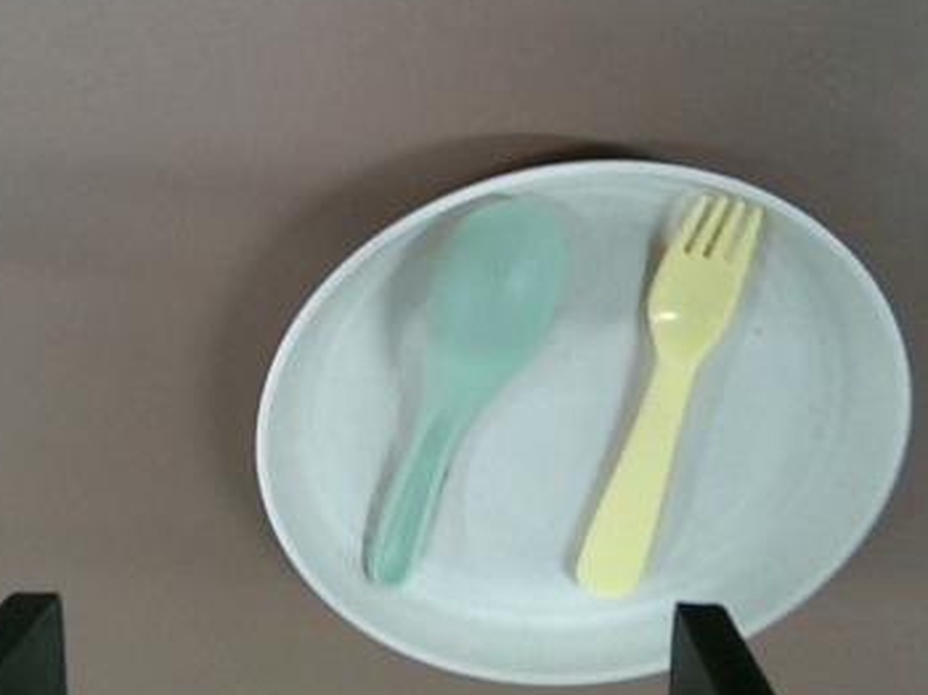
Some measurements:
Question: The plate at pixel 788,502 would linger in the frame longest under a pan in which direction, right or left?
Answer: right

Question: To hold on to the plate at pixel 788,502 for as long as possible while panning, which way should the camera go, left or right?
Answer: right

